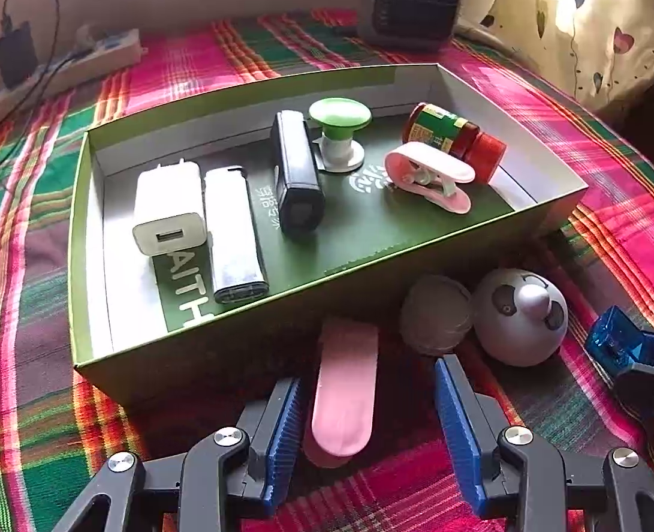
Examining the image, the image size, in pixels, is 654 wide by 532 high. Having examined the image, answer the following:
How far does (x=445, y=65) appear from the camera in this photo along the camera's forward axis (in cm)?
34.1

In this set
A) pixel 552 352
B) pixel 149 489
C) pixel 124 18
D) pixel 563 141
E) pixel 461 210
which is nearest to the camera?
pixel 149 489

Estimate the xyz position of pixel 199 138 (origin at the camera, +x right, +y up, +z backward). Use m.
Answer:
(-0.079, 0.076, -0.205)

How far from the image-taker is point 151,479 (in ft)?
0.224

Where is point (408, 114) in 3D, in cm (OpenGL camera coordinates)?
(5.7, 11.1, -24.9)

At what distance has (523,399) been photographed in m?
0.126

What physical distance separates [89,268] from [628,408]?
9.67 inches

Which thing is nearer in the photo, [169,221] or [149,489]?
[149,489]

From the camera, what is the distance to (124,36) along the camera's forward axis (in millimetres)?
319

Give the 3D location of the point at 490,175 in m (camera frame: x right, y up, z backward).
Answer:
(0.090, 0.051, -0.187)

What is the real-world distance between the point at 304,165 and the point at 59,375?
14.3cm

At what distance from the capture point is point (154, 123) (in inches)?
7.33

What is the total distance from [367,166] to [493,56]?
0.345 meters

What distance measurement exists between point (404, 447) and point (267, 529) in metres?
0.055

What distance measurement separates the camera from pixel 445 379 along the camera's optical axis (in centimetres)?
10.0

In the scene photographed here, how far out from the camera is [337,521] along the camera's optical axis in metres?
0.099

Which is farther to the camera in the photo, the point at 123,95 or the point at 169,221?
the point at 123,95

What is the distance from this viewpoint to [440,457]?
113 mm

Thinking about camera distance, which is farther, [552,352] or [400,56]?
[400,56]

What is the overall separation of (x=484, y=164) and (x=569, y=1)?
489mm

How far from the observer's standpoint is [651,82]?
1.257ft

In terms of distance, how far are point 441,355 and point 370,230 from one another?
6.9 cm

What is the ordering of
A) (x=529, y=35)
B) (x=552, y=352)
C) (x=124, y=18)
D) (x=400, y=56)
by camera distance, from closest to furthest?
1. (x=552, y=352)
2. (x=400, y=56)
3. (x=124, y=18)
4. (x=529, y=35)
